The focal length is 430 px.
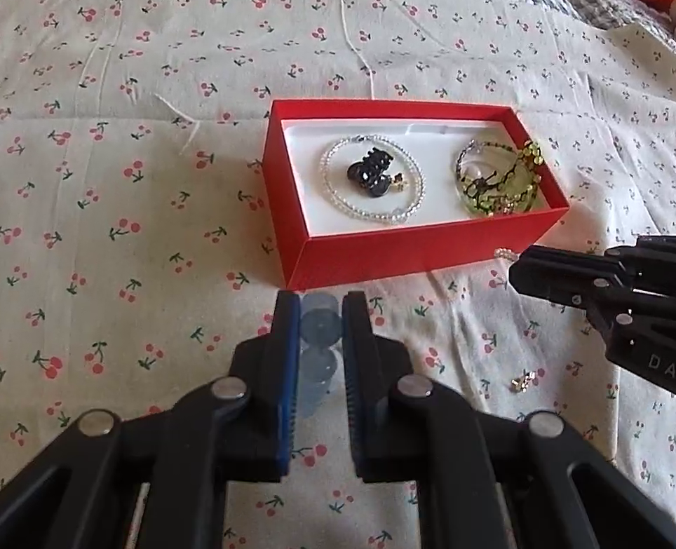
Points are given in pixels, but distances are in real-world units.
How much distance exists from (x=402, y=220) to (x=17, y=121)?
269 mm

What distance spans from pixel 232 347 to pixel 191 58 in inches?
8.28

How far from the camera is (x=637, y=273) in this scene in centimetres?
17.3

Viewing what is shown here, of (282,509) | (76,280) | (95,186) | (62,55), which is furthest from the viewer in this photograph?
(62,55)

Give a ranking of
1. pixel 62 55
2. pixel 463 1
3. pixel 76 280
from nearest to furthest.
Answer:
pixel 76 280, pixel 62 55, pixel 463 1

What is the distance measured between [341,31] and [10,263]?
0.335m

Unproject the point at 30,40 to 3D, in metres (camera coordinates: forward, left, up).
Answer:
(0.263, 0.270, 0.191)

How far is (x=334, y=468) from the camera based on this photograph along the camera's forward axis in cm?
20.2

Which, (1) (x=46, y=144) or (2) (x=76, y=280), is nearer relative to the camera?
(2) (x=76, y=280)

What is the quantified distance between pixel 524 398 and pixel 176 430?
9.25 inches

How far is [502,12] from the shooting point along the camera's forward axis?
0.409 metres

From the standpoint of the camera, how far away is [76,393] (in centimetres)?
18.3

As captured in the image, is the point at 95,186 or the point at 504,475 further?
the point at 95,186

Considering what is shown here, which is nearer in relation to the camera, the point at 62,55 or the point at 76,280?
the point at 76,280

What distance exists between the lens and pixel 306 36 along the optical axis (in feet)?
1.109

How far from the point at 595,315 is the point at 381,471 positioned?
0.407 feet

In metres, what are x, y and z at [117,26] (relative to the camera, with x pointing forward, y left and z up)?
(0.287, 0.188, 0.203)

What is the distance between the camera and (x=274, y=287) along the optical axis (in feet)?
0.773

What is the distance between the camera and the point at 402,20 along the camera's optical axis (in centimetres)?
37.2

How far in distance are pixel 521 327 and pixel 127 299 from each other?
0.239 meters

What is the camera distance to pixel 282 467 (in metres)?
0.070

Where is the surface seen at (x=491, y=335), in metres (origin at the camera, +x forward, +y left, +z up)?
(0.262, -0.097, -0.041)

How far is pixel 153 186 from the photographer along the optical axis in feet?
0.781
